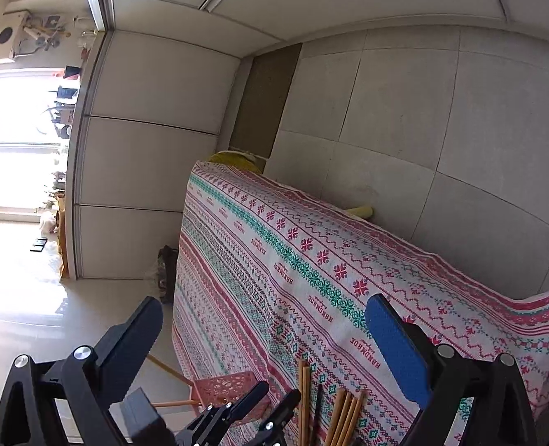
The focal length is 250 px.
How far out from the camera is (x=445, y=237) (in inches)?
16.21

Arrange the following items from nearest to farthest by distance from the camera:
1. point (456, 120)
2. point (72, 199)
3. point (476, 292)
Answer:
point (476, 292), point (456, 120), point (72, 199)

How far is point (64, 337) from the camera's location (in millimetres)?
659

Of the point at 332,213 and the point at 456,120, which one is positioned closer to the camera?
the point at 332,213

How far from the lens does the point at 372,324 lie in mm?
102

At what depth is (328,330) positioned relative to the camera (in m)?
0.241

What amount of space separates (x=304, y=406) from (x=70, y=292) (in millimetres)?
1204

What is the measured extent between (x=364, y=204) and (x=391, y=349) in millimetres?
532

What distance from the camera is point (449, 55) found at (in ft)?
1.198

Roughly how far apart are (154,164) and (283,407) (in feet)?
3.593

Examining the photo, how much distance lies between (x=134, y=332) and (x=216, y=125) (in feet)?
3.864

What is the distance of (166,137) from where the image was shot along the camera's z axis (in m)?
1.013

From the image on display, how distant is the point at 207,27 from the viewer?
27.29 inches

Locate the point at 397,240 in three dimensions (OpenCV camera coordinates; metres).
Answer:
(0.160, 0.022, 0.302)

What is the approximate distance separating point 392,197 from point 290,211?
12.04 inches

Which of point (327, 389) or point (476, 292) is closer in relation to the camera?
point (476, 292)

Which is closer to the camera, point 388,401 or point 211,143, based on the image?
point 388,401

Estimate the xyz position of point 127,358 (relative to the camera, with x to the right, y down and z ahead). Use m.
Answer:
(-0.052, 0.048, 0.069)

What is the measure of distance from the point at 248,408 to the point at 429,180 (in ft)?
1.641

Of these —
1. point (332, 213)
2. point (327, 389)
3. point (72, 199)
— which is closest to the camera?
point (327, 389)

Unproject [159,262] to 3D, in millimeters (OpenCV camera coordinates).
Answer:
(-575, 198, 1165)

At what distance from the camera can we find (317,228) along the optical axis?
28.7cm

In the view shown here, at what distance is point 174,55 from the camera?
0.865 meters
